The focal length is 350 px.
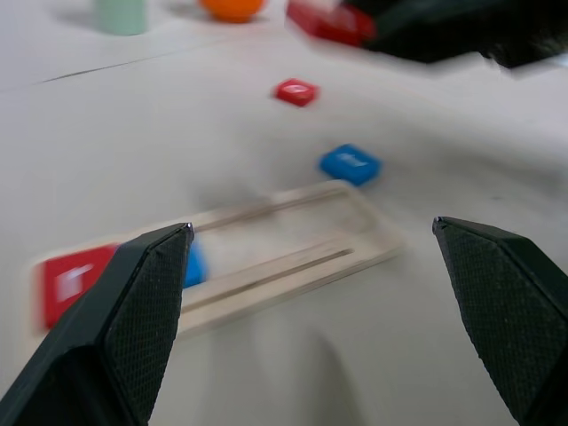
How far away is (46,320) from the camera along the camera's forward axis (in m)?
0.123

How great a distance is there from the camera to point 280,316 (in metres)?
0.145

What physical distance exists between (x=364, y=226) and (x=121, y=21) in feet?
1.168

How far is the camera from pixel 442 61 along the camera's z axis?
12.5cm

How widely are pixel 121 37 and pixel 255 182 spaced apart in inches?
11.57

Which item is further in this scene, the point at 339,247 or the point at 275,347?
the point at 339,247

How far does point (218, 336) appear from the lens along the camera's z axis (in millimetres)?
135

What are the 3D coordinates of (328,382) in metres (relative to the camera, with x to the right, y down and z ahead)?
(0.016, 0.061, 0.127)

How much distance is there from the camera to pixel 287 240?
6.84 inches

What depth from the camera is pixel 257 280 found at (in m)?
0.150

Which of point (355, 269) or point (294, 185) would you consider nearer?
point (355, 269)

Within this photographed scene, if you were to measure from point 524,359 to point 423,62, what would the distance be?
3.99 inches

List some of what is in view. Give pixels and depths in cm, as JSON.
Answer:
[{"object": "loose blue block", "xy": [351, 164], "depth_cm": 22.3}, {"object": "loose red block", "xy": [296, 91], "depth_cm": 29.5}]

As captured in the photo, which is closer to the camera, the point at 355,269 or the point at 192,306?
the point at 192,306

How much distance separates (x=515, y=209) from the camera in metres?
0.220

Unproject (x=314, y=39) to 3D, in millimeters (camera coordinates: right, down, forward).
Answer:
(11, -62, 123)

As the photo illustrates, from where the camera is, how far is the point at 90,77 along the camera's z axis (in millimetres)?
298

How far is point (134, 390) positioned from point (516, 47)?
0.160 m
